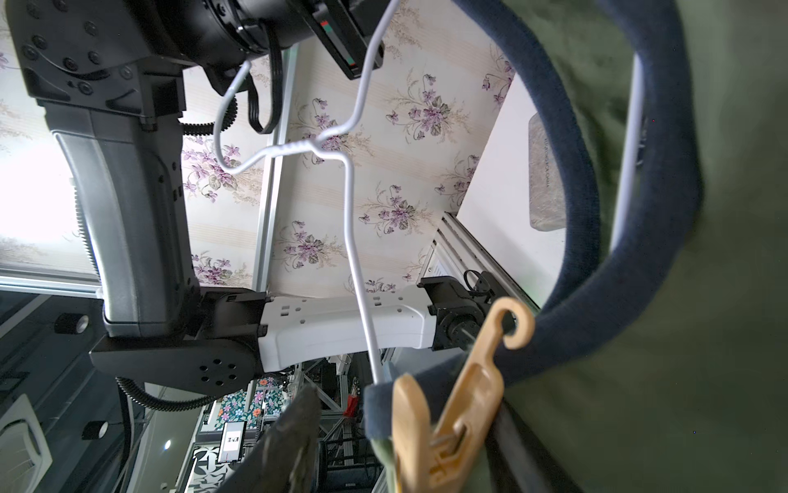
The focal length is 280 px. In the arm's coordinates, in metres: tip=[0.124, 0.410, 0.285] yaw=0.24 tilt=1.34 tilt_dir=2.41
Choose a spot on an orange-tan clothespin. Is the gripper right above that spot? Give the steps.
Orange-tan clothespin: at (431, 469)
Where the gripper would land: (780, 402)
Offset right in the image ≈ 0.025 m, ignoring height (the point only appears left of the landing spot because of the viewpoint)
Offset up in the image ≈ -0.013 m
Image right, in the arm's axes = (cos(yaw), sin(yaw)) = (cos(0.24), sin(0.24)) = (0.971, 0.238)
Image up, in the arm's axes = (-sin(yaw), cos(yaw)) = (-0.238, 0.971)
Move = offset right · image right + offset up · image up = 0.025 · (0.971, 0.238) + (-0.013) · (-0.238, 0.971) = (0.027, -0.007) m
Goal = tip + move = (0.124, 0.410) + (0.027, -0.007) = (0.151, 0.403) m
Length of the move = √(0.027² + (-0.007)²) = 0.028 m
Lined up (within 0.02 m)? 0.028 ≥ 0.02, so no
